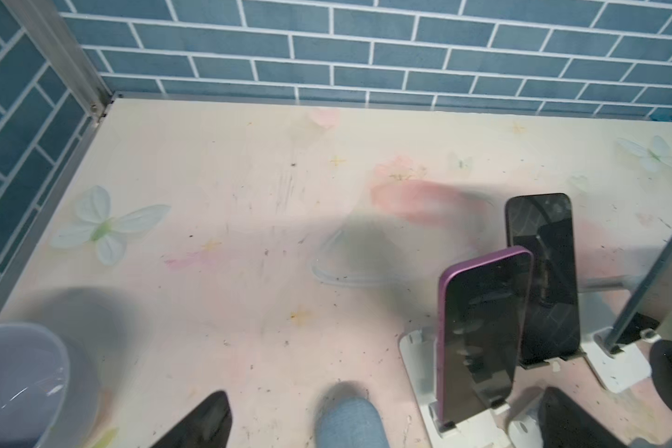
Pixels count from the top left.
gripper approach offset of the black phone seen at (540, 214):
207 millimetres.
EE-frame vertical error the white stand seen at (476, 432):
Down by 217 millimetres.
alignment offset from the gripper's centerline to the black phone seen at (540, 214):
Right by 156 millimetres, down by 41 millimetres.
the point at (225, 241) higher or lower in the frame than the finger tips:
Higher.
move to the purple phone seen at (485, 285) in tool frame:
Right by 71 millimetres, down by 42 millimetres, forward by 107 millimetres.
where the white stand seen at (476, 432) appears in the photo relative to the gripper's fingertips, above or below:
Below.
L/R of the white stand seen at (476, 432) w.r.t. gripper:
Right.
